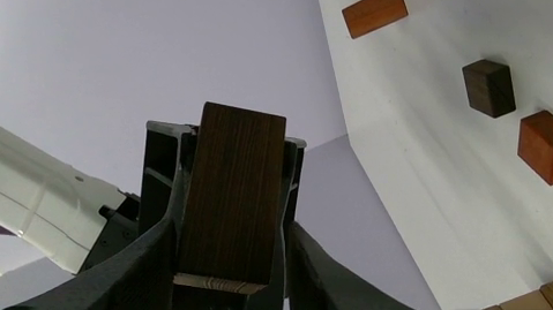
The dark block at 488,87 appears at a camera distance of 27.5 centimetres.
Width-wise, the dark block at 488,87 comes in at 2.9 centimetres.
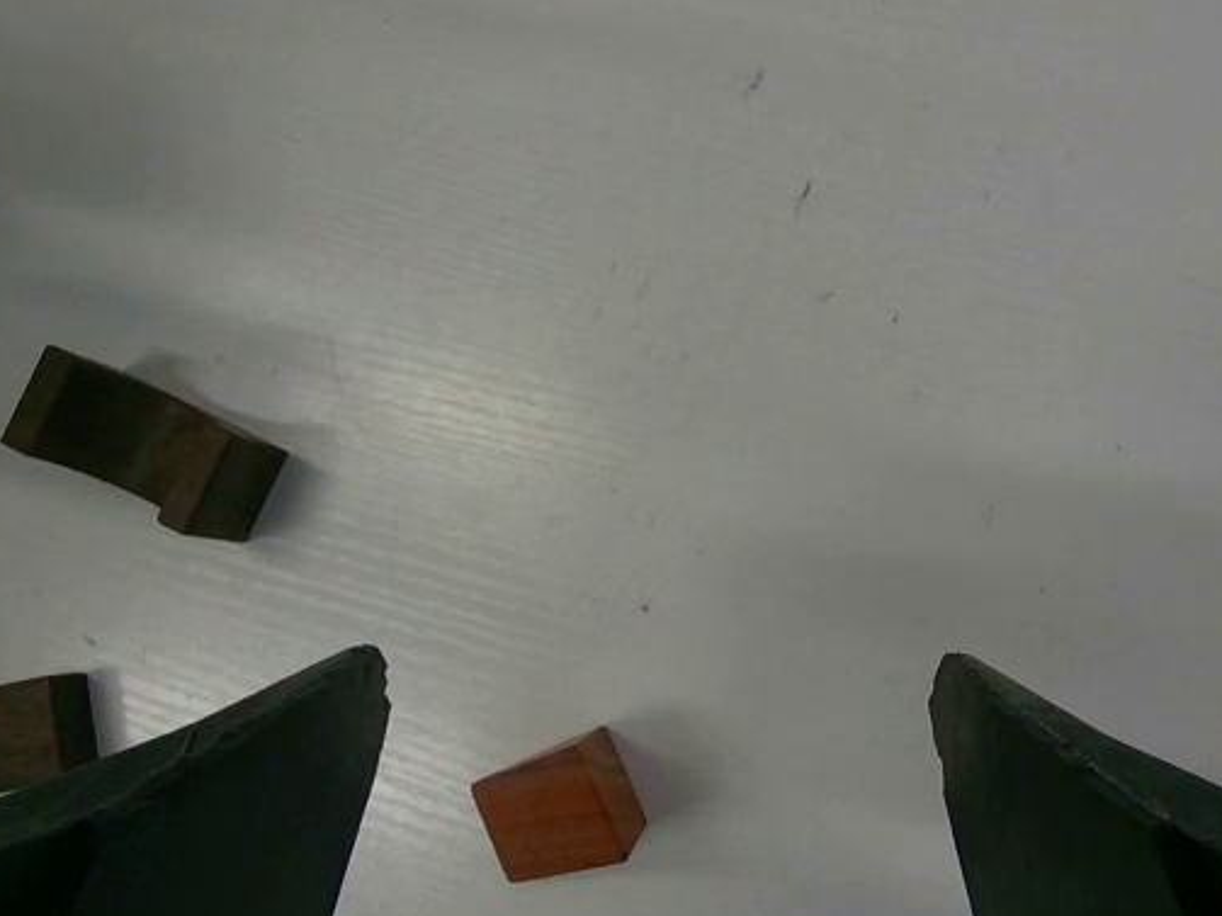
The small dark brown cube at 25,730 appears at a camera distance of 26.1 centimetres.
Width-wise, the reddish-brown block at 559,812 comes in at 3.0 centimetres.
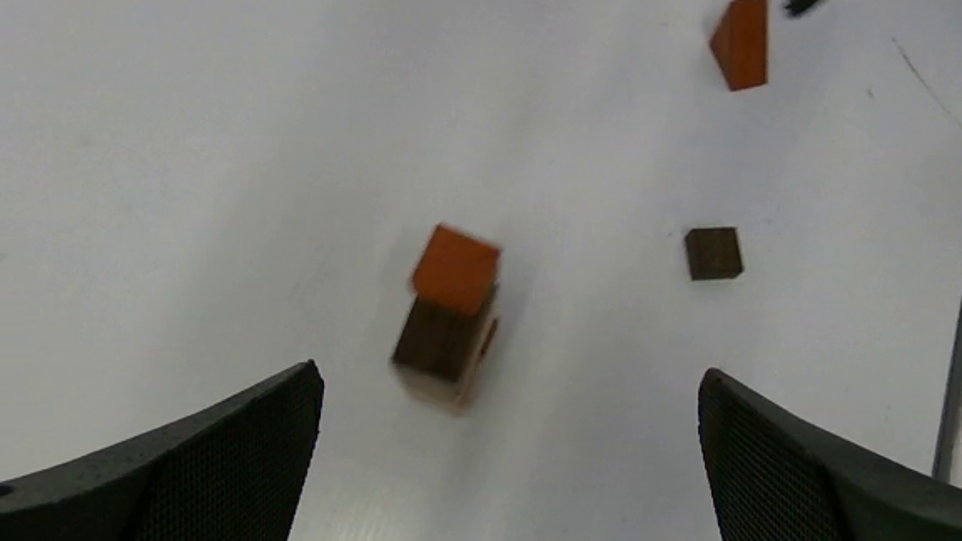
The block at 740,37 appears at a camera distance of 43.9 centimetres.
Width-wise, the block at 740,37 comes in at 3.8 centimetres.
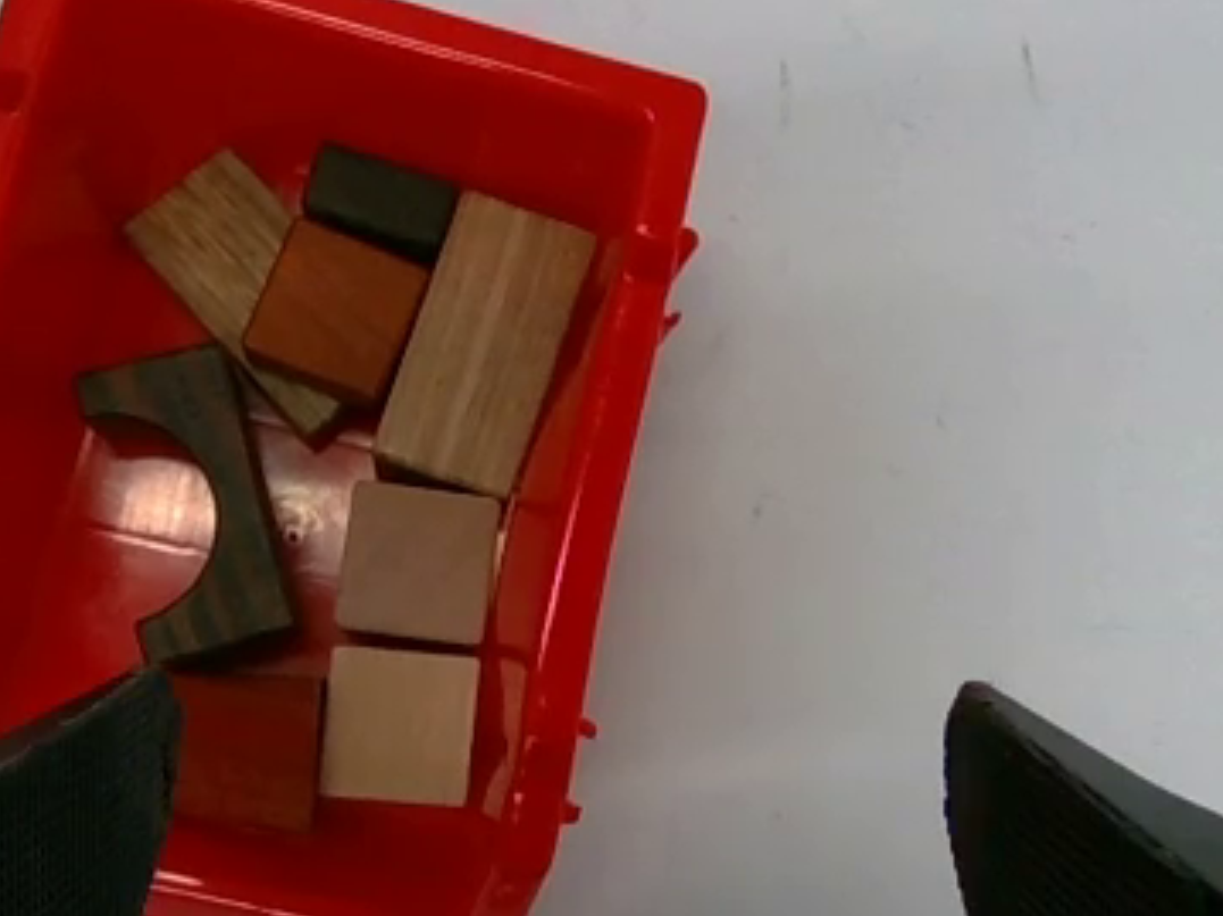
The reddish-brown cube at 342,297 appears at a camera distance of 27.1 centimetres.
Width-wise, the reddish-brown cube at 342,297 comes in at 3.0 centimetres.
